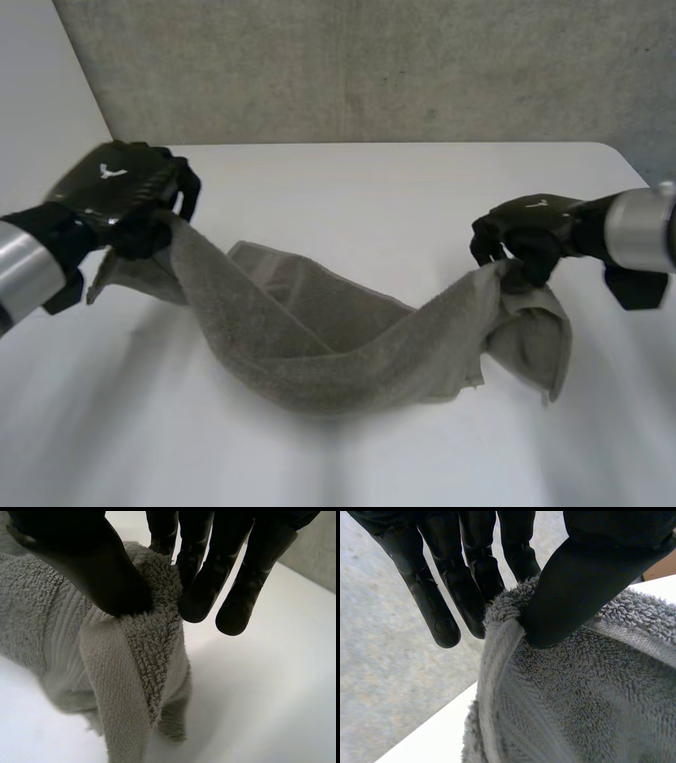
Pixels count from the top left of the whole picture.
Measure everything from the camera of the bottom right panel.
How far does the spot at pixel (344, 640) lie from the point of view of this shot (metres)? ~0.552 m
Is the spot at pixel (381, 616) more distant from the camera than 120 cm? no
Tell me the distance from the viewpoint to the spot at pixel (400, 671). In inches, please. ~24.3 in
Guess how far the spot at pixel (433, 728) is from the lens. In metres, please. ~0.585 m
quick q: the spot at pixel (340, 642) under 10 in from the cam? no
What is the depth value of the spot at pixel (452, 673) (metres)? ~0.697 m
